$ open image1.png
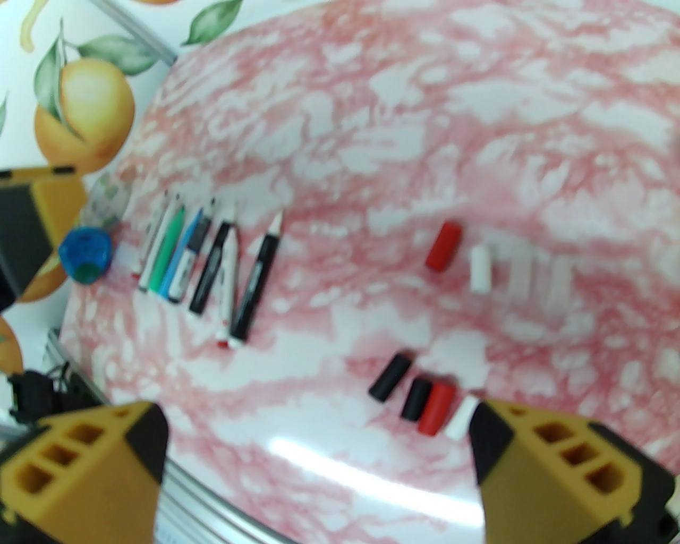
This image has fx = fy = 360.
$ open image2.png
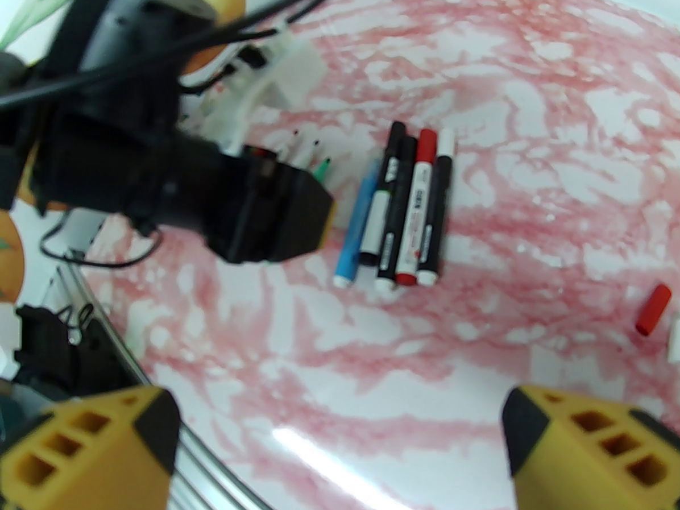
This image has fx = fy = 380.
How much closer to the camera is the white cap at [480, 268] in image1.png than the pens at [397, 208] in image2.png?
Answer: 0.078 metres.
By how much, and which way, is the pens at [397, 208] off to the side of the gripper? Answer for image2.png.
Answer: 0.044 metres to the right.
